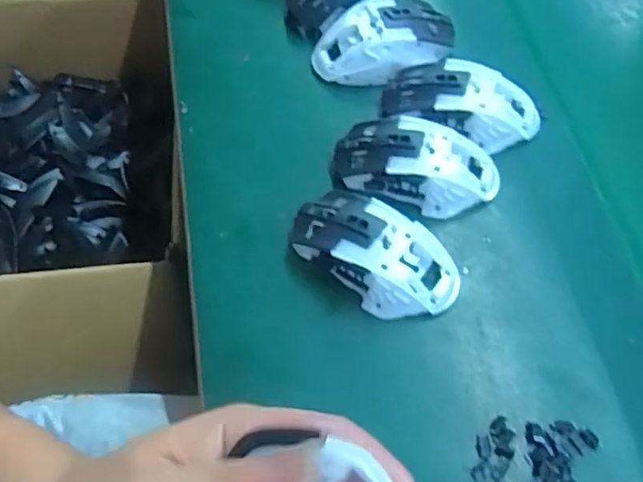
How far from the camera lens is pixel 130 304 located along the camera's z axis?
562 millimetres

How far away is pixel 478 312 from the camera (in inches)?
16.01

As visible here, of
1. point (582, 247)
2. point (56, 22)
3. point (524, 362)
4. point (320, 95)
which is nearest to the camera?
point (524, 362)

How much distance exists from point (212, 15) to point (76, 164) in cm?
24.2

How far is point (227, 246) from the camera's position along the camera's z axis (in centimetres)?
43.6

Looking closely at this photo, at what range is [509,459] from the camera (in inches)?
14.04

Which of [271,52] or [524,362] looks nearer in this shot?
[524,362]

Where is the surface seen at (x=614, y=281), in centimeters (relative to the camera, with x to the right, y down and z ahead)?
(19.4, 2.8, 41.9)

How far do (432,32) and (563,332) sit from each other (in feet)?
0.86

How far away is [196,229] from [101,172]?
29.9 centimetres

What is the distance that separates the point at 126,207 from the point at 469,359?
442 millimetres

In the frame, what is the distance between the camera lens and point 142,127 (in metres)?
0.70

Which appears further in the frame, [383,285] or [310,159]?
[310,159]

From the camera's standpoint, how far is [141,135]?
0.69 meters

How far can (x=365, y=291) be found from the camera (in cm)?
41.3

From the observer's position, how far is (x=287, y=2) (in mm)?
557

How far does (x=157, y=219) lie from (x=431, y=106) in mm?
355

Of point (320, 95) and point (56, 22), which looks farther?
point (56, 22)

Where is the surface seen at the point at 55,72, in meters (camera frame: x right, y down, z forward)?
(-0.335, -0.211, 0.768)

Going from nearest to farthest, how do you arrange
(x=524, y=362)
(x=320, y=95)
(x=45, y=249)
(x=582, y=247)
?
(x=524, y=362) < (x=582, y=247) < (x=320, y=95) < (x=45, y=249)

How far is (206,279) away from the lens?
428 millimetres

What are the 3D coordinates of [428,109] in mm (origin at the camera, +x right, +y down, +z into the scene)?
(78, -96, 463)

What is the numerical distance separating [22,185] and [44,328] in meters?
0.19
